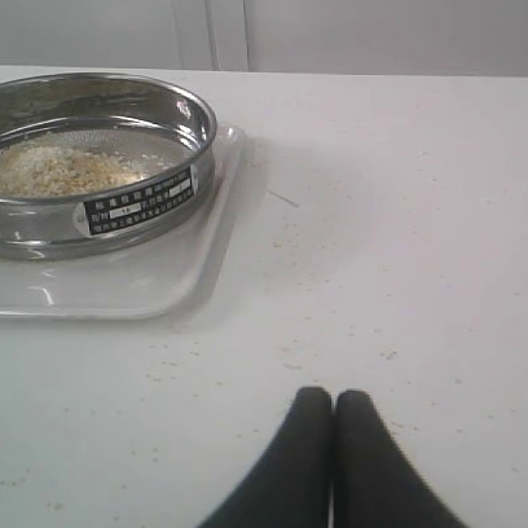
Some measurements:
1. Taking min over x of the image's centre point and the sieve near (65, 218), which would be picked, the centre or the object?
the object
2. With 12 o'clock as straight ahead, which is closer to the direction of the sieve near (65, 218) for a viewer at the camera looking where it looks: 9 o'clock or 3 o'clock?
9 o'clock
